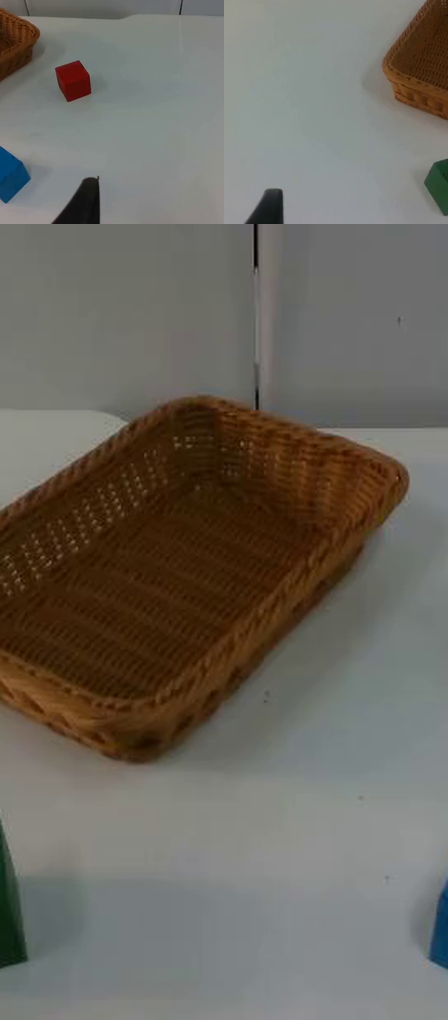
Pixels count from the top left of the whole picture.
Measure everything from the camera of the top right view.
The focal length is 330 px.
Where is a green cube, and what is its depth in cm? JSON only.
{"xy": [446, 183], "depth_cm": 37.7}
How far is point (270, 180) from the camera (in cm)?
44.3
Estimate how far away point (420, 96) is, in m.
0.47
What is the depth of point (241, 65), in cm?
59.5
